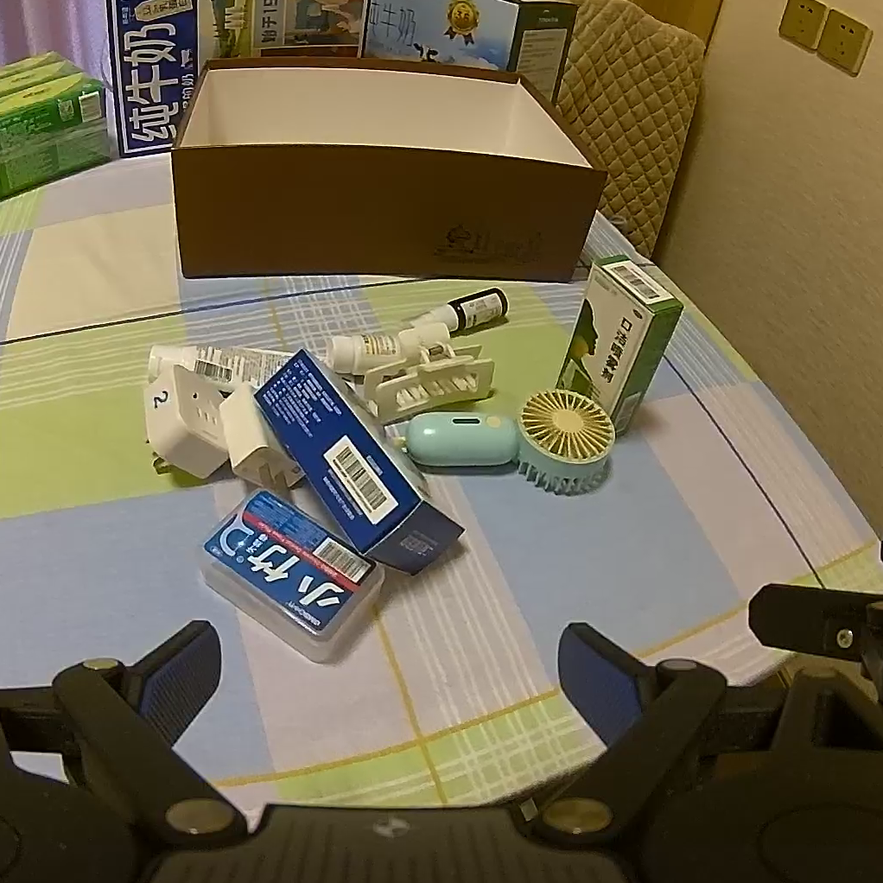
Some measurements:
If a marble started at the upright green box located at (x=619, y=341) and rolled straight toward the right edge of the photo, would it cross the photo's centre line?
no

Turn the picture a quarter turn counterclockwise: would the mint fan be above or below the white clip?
above

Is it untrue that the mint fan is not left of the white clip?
no

